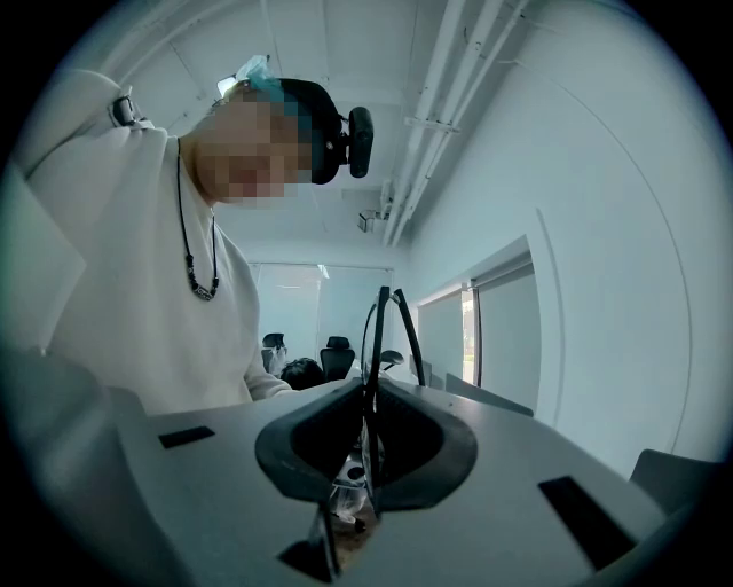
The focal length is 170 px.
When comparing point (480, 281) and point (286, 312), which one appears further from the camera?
point (286, 312)

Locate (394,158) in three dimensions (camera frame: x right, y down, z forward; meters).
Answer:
(0.333, -1.800, 1.933)

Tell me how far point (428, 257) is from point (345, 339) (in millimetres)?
1600

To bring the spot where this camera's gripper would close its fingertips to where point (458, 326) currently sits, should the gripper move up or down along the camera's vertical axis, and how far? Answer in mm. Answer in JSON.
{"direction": "down", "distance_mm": 253}

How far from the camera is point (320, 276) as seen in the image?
2715 mm

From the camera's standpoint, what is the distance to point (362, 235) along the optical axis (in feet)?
9.577

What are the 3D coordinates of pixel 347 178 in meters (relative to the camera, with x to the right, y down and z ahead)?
(-0.348, -1.844, 2.427)

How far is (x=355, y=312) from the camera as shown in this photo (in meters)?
2.637

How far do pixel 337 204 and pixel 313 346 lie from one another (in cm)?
253.4

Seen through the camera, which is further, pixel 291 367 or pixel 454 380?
pixel 454 380

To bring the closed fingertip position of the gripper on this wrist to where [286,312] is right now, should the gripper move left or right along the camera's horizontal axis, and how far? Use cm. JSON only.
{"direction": "left", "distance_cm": 128.9}

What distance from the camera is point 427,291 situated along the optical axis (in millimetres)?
1942

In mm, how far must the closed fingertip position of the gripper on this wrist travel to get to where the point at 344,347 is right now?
2428

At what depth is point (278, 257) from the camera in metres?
2.704

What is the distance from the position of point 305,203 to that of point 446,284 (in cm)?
276.6

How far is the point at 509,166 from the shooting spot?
27.14 inches

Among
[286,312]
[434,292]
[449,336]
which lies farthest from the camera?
[286,312]

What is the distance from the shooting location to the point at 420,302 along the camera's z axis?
239.9cm

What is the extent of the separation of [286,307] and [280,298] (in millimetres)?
196

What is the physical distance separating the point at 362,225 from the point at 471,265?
2155 mm

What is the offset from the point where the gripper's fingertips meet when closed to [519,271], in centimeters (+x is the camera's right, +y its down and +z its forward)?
(94.0, -19.7, 76.3)

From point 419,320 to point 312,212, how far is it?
8.777 ft

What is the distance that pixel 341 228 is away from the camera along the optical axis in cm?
291.0

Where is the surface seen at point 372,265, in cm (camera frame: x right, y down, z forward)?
(5.5, -47.7, 282.1)

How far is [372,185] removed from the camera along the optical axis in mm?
2525

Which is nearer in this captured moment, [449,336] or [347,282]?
[449,336]

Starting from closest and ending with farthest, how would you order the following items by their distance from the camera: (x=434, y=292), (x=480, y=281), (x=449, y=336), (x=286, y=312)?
(x=480, y=281), (x=449, y=336), (x=434, y=292), (x=286, y=312)
